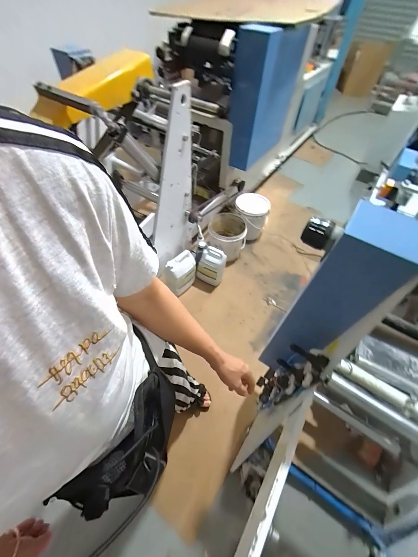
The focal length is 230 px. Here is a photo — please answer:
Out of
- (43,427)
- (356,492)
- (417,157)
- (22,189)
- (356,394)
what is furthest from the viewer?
(417,157)

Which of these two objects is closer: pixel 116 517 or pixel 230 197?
pixel 116 517

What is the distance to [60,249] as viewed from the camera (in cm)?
15.9

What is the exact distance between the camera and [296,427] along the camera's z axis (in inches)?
24.89

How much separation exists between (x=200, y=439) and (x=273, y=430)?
353 mm

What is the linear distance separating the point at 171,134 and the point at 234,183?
0.853 meters

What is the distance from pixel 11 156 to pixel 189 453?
4.270ft

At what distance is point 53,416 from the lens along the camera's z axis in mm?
174

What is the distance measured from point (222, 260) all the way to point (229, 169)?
3.042ft

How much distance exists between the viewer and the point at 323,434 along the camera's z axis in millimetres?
1169

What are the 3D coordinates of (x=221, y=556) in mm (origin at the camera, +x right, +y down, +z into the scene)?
(45, 1023, 855)

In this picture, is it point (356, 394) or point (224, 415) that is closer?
point (356, 394)

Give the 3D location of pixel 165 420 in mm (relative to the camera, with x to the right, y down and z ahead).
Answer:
(-76, 249, 407)

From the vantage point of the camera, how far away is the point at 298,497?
1010 millimetres

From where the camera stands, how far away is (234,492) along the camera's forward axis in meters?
0.972

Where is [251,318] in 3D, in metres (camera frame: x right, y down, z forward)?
(0.273, 0.253, 1.477)

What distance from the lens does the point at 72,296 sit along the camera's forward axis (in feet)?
0.543

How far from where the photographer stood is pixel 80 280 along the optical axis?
169mm

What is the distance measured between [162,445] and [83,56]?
1.633 metres

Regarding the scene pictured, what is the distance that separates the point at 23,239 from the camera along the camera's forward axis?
0.142 metres

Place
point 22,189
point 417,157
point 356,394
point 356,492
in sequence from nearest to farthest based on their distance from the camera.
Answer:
point 22,189
point 356,394
point 356,492
point 417,157

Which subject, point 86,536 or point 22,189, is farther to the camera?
point 86,536
